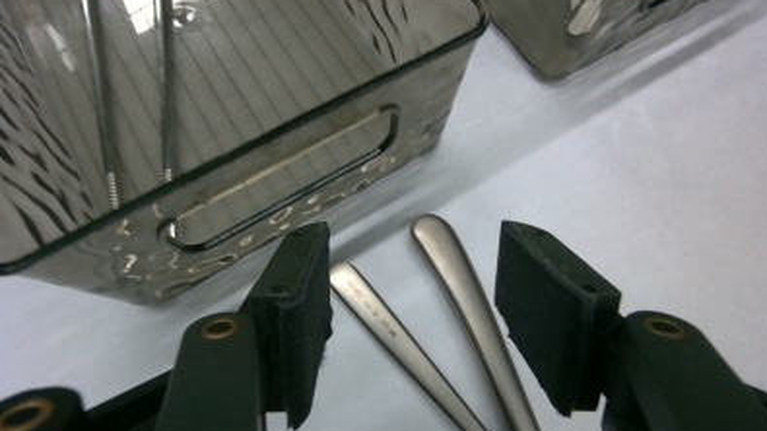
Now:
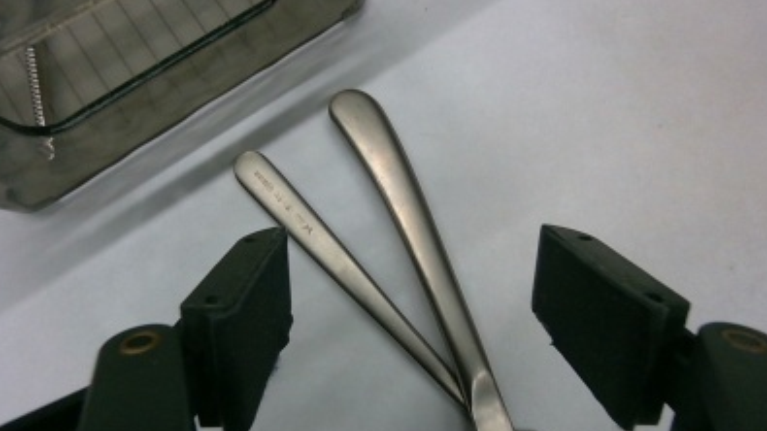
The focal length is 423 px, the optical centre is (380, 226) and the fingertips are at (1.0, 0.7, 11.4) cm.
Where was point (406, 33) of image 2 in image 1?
[472, 168]
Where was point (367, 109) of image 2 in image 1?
[443, 232]
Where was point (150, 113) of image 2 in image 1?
[269, 229]
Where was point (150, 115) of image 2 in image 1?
[266, 230]
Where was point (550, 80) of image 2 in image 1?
[591, 212]
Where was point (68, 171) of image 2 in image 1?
[193, 275]
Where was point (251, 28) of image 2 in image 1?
[362, 168]
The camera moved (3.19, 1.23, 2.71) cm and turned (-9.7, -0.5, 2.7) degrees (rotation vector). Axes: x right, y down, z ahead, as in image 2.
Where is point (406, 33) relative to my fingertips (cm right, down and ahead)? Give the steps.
Match in image 1: (472, 168)
Lens distortion: small
Without the rotation = (472, 168) rotated by (9.7, 0.5, -2.7) degrees = (475, 88)
Disparity in x = 475 − 406 = 69 px
Pixels from centre = 475 − 380 = 95 px
Depth = (focal length × move right − pixels from centre × move ahead) ÷ disparity = (423 × 3.19 − 95 × 2.71) ÷ 69 = (1349.37 − 257.45) ÷ 69 = 1091.92 ÷ 69 = 15.8 cm
Right of the camera = (x − centre x) × depth ÷ focal length = (406 − 380) × 15.8 ÷ 423 = 1.0 cm
Down from the camera = (y − centre y) × depth ÷ focal length = (33 − 226) × 15.8 ÷ 423 = -7.2 cm
Offset = (right, down, depth) − fingertips = (1.0, -7.2, 15.8) − (1.0, 0.7, 11.4) = (0.0, -7.9, 4.4) cm
If I closed now, would that point be between the fingertips? no
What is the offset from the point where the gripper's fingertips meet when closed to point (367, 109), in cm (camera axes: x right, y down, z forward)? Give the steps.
Match in image 1: (443, 232)
Lens distortion: small
Without the rotation = (443, 232) rotated by (9.7, 0.5, -2.7) degrees = (446, 157)
Disparity in x = 446 − 367 = 79 px
Pixels from centre = 446 − 380 = 66 px
Depth = (focal length × move right − pixels from centre × move ahead) ÷ disparity = (423 × 3.19 − 66 × 2.71) ÷ 79 = (1349.37 − 178.86) ÷ 79 = 1170.51 ÷ 79 = 14.8 cm
Right of the camera = (x − centre x) × depth ÷ focal length = (367 − 380) × 14.8 ÷ 423 = -0.5 cm
Down from the camera = (y − centre y) × depth ÷ focal length = (109 − 226) × 14.8 ÷ 423 = -4.1 cm
Offset = (right, down, depth) − fingertips = (-0.5, -4.1, 14.8) − (1.0, 0.7, 11.4) = (-1.5, -4.8, 3.4) cm
If I closed now, would that point be between the fingertips? no
